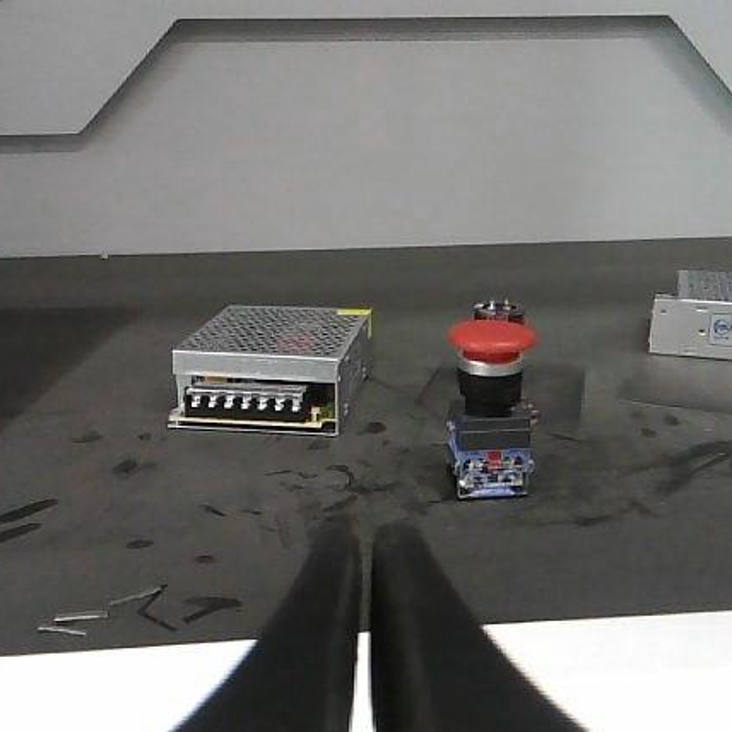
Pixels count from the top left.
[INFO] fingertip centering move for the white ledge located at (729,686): 10.3 centimeters right, then 9.8 centimeters down.
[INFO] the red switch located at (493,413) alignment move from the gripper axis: 6.1 centimeters right, then 8.4 centimeters down.
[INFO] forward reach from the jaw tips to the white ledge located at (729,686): 8.9 centimeters.
